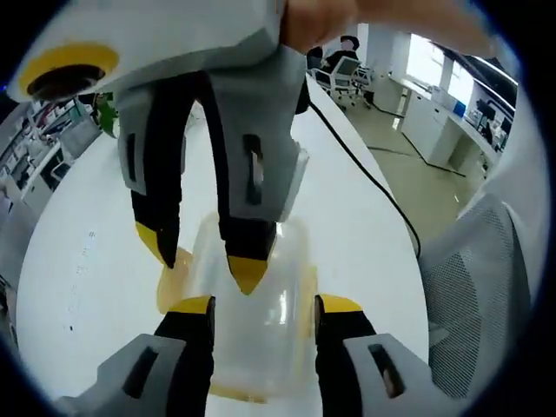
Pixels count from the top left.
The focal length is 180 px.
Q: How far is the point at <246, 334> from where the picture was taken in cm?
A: Approximately 17.5 centimeters.
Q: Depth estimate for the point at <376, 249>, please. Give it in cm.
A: Approximately 23.6 centimeters.
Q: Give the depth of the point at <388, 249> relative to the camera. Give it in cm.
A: Approximately 23.4 centimeters.
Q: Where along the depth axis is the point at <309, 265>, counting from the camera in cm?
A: Approximately 22.9 centimeters.
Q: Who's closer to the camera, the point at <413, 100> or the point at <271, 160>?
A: The point at <271, 160>.
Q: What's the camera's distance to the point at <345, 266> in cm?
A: Approximately 22.5 centimeters.
